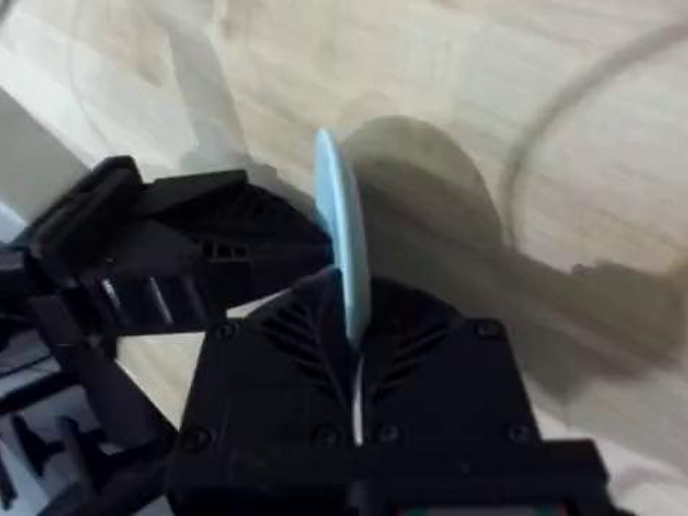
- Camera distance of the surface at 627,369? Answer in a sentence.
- It's about 18.7 cm away.
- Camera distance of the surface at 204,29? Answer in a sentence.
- It's about 28.7 cm away.
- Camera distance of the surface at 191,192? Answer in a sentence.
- It's about 25.5 cm away.
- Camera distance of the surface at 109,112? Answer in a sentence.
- It's about 39.0 cm away.
